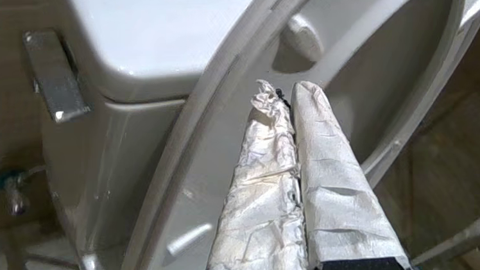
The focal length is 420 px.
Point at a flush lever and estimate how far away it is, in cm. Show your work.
Position in the image: (53, 75)
Edges: (34, 82), (71, 66)
Span in the image = √((71 − 34)² + (82 − 66)²) = 40 px
Physical span ≈ 2.7 cm
Depth = focal length × physical span / span in the image = 420 × 2.7 / 40 = 28.4 cm
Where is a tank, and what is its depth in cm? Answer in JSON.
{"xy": [145, 8], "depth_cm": 29.9}
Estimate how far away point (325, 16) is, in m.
0.254
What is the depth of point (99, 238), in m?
0.425
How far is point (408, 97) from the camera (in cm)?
46.1
